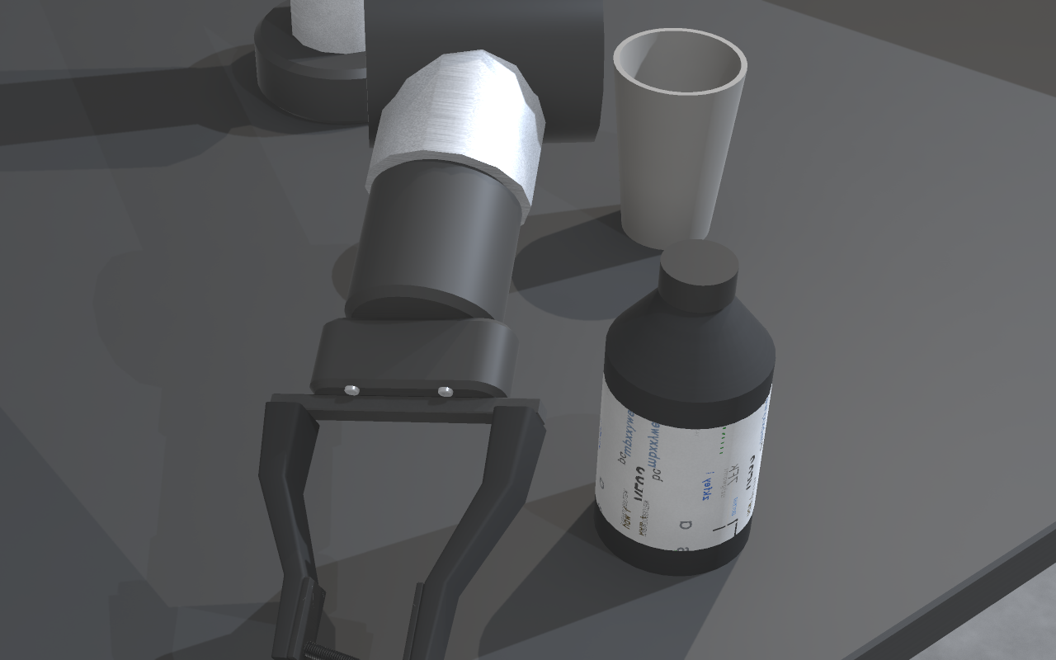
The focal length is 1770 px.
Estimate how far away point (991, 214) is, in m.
0.947
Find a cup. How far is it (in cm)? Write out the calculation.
Location: (673, 129)
Edge pixels: (617, 141), (731, 135)
Apparent span = √((731 − 617)² + (141 − 135)²) = 114 px
Physical span ≈ 5.6 cm
Depth = focal length × physical span ÷ apparent span = 1770 × 5.6 ÷ 114 = 86.9 cm
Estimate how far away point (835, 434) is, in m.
0.805
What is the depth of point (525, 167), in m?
0.631
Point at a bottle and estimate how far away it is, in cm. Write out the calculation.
Location: (683, 417)
Edge pixels: (601, 400), (767, 414)
Apparent span = √((767 − 601)² + (414 − 400)²) = 167 px
Physical span ≈ 6.6 cm
Depth = focal length × physical span ÷ apparent span = 1770 × 6.6 ÷ 167 = 70.0 cm
